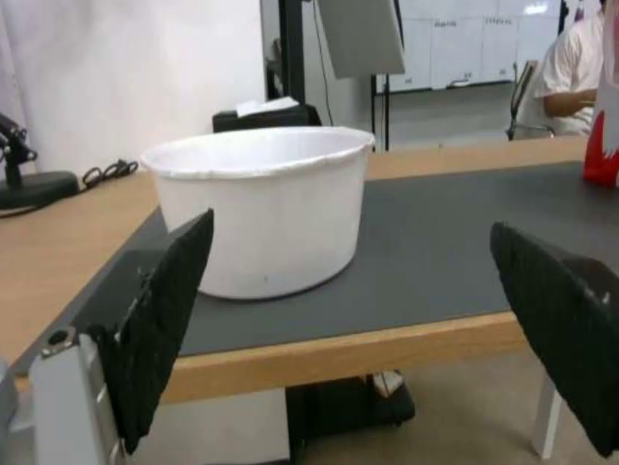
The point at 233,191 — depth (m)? about 0.280 m
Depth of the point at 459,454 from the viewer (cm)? about 114.5 cm
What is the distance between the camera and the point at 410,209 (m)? about 0.510 m
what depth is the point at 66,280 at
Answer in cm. about 39.3 cm
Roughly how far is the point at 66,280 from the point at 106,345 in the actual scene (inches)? about 15.0 in
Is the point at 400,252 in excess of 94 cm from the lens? no
